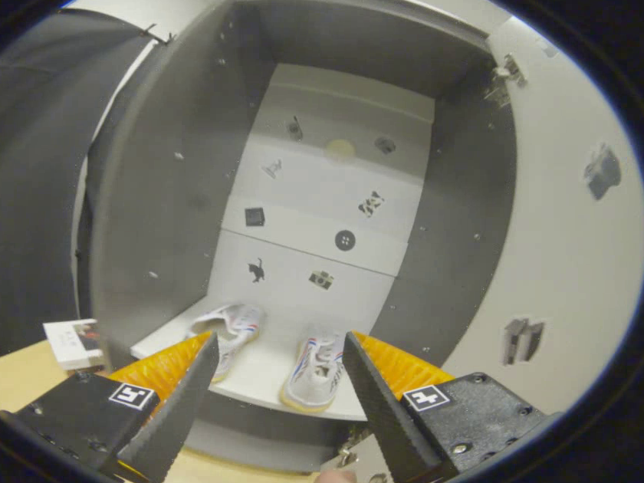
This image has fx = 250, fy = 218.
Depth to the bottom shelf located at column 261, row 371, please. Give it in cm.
28.0
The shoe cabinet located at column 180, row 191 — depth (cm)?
26.3
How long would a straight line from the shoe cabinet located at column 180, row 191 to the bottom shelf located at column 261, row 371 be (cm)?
29.1
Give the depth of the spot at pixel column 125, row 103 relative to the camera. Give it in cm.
55.0
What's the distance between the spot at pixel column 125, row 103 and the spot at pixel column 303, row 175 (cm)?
82.9
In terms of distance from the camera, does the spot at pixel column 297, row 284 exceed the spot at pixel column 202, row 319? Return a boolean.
true
